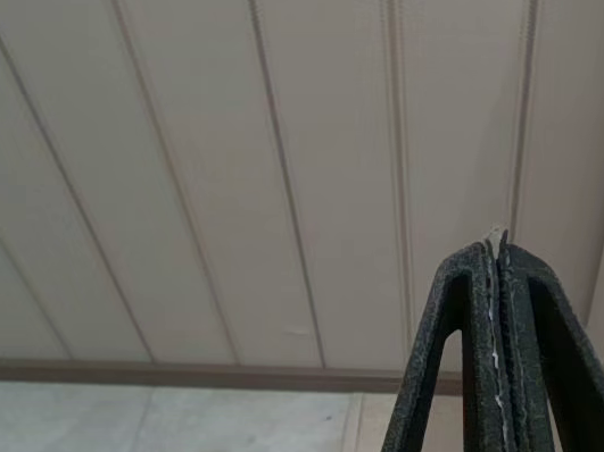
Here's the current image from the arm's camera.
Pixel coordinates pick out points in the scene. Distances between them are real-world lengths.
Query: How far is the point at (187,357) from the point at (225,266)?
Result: 0.195 meters.
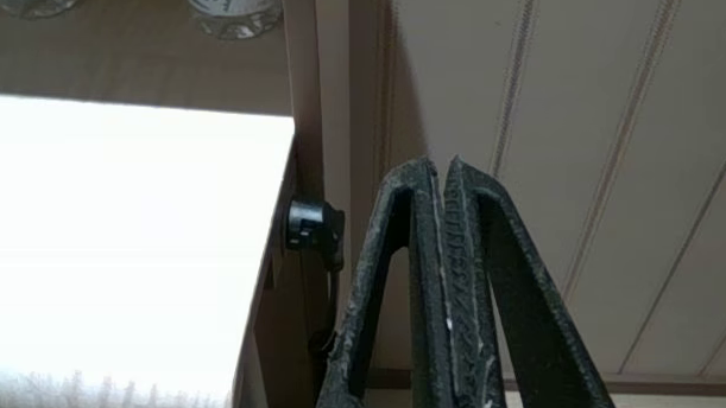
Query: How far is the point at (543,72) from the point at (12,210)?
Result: 0.429 meters.
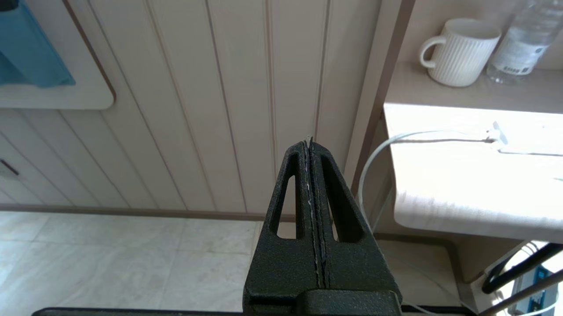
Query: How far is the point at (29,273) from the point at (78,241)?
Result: 0.180 meters.
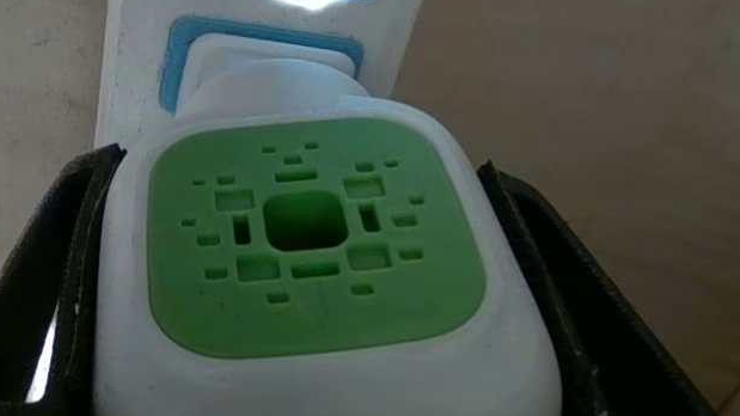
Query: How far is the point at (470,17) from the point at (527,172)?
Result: 0.054 meters.
